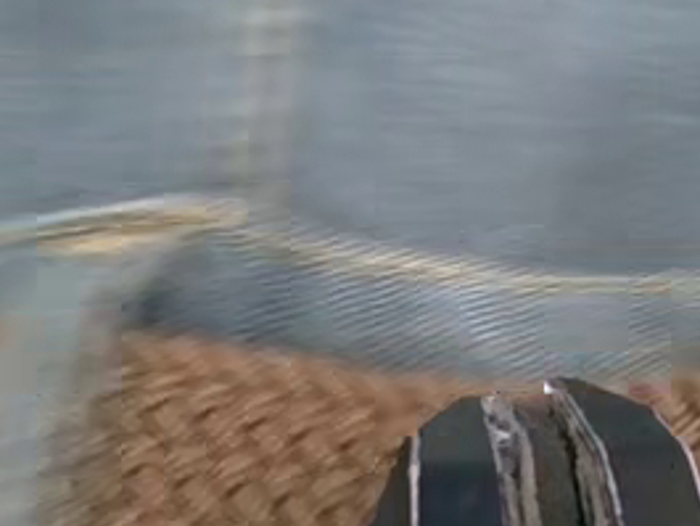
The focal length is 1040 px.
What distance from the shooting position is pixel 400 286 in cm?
11.7

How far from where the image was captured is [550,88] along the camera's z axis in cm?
14.2

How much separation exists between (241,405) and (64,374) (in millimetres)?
20

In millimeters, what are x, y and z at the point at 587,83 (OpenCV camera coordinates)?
(32, -25, 142)

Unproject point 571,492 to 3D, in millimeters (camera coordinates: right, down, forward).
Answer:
(16, 16, 72)

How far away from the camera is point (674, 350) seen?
10.5cm

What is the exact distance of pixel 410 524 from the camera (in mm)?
68

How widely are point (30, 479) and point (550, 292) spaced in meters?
0.06

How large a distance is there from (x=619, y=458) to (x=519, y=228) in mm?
52

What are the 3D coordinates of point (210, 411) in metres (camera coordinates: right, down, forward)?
(-0.014, 0.015, 0.106)

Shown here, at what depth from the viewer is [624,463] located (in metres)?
0.07

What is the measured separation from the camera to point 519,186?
0.407 ft

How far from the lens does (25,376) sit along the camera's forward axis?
4.40 inches

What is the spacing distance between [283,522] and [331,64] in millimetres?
75

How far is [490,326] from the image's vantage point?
11.3cm

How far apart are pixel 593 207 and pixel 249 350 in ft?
0.14

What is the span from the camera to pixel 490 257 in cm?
11.8
